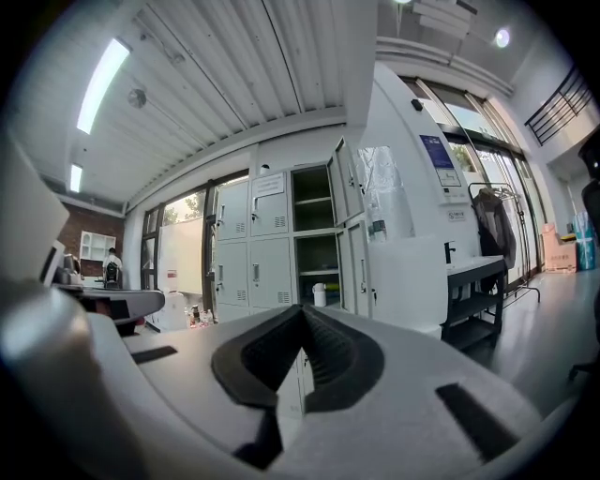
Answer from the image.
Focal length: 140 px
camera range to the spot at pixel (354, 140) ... 129 cm
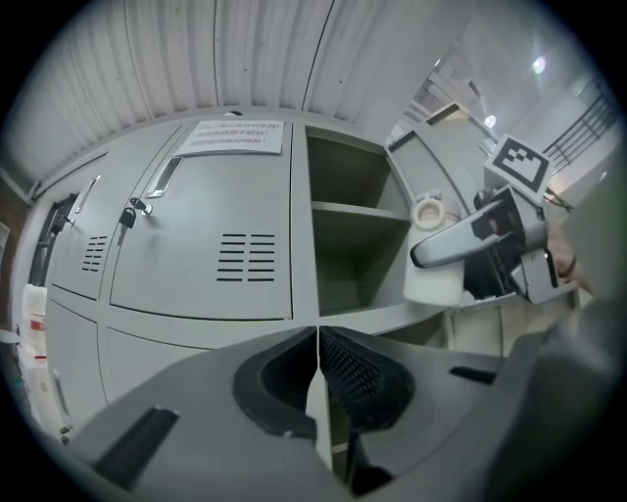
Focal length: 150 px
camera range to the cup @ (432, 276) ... 12 cm
